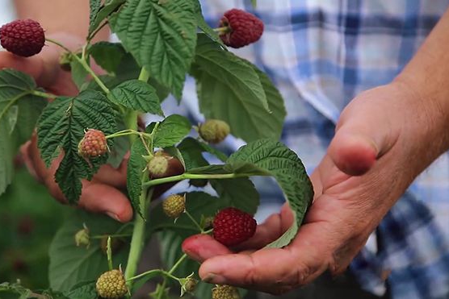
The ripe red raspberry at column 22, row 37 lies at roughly 29 inches from the camera.
